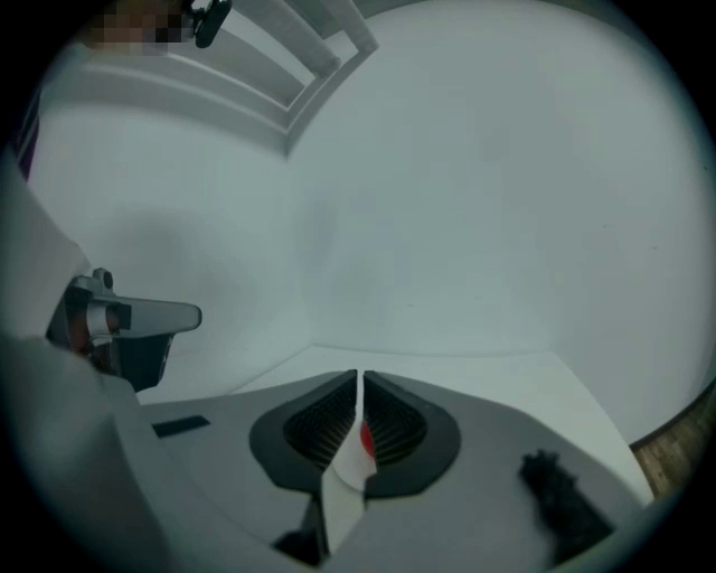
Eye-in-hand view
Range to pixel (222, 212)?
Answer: 414mm
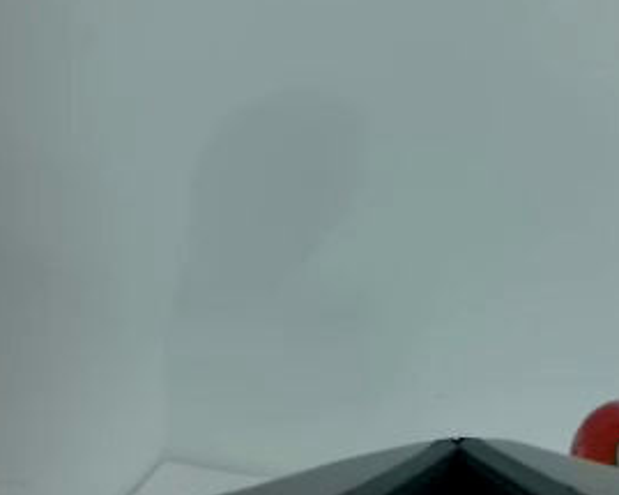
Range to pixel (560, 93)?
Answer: 506mm
